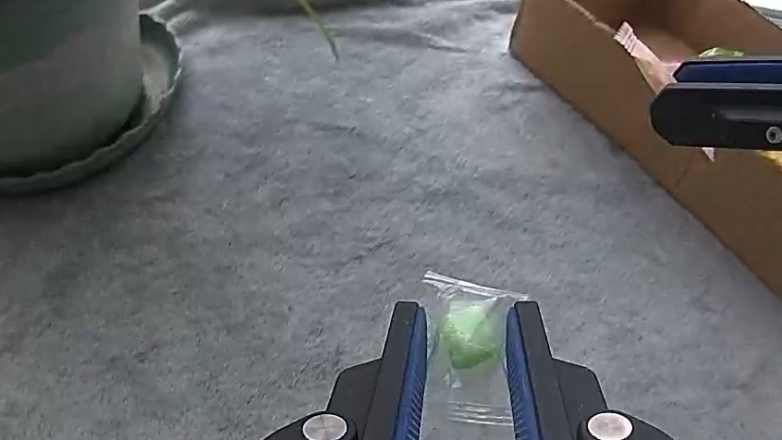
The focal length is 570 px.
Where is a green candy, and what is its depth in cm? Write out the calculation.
Position in the image: (469, 336)
Edges: (459, 308), (477, 365)
Size in pixels = sqrt((477 - 459)^2 + (365 - 308)^2) = 60 px
True size: about 1.4 cm
Distance = focal length * true size / size in pixels = 570 * 1.4 / 60 = 13.3 cm
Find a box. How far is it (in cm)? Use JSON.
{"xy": [746, 198], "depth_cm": 26.6}
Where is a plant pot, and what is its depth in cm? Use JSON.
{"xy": [27, 68], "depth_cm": 18.0}
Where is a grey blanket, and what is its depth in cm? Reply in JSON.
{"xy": [181, 302], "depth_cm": 20.4}
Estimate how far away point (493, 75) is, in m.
0.354
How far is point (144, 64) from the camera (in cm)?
29.3
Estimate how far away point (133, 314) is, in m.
0.194
